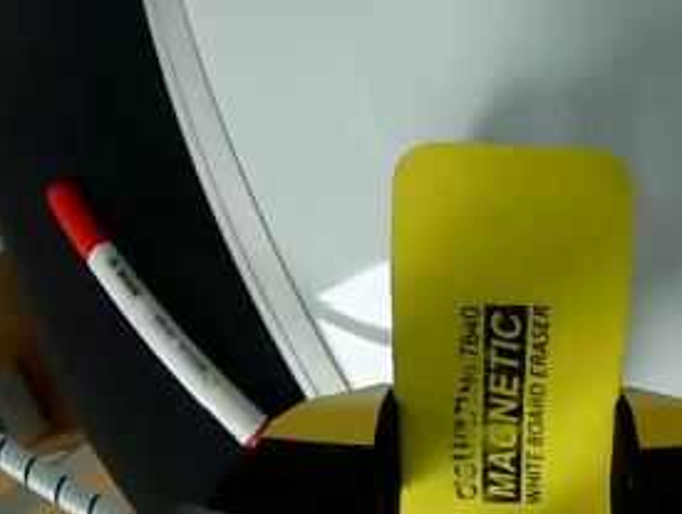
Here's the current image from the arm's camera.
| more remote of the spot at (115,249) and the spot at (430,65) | the spot at (115,249) |
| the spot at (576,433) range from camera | 3.5 inches |
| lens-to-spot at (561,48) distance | 5.6 inches |
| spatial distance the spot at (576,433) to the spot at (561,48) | 4.5 inches |
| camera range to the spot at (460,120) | 6.1 inches |
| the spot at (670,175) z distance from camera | 5.4 inches |
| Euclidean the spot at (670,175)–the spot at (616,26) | 2.0 inches |
